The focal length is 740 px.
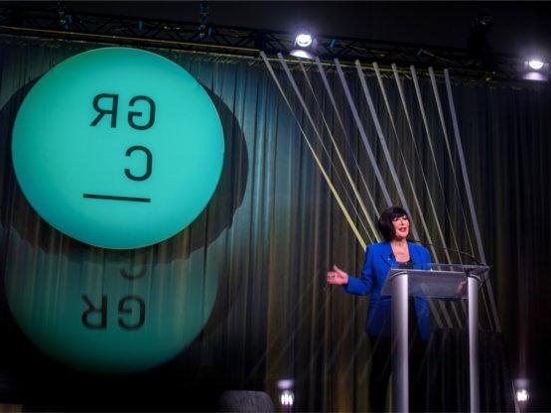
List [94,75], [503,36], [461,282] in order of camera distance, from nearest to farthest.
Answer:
[461,282] < [94,75] < [503,36]

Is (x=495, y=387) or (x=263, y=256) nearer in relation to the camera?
(x=495, y=387)

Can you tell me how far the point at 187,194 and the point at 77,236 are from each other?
867mm

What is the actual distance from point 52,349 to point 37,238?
0.88m

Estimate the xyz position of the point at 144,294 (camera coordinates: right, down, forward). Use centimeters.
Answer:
(-103, 69, 580)

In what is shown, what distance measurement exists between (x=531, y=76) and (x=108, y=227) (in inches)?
148

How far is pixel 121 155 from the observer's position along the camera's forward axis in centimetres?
562

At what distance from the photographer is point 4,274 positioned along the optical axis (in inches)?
224

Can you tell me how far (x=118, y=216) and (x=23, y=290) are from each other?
0.97 metres

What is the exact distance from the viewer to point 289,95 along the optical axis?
6310mm

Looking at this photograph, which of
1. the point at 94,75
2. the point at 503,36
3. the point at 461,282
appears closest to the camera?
the point at 461,282

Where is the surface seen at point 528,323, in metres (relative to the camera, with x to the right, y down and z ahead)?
(2.14, 0.98, 6.28)

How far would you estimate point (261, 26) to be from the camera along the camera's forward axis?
631 cm

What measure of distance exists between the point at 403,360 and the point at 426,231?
3.27 metres

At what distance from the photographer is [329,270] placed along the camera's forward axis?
20.0ft

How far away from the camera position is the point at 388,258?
13.2ft

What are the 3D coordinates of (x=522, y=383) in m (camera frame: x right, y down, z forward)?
(2.04, 1.46, 6.15)

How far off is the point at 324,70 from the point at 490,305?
2.43m

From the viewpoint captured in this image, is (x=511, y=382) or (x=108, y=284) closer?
(x=511, y=382)

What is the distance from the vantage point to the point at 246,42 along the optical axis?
20.4 ft

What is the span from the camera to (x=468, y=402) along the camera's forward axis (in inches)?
127

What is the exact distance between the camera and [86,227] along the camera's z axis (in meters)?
5.47
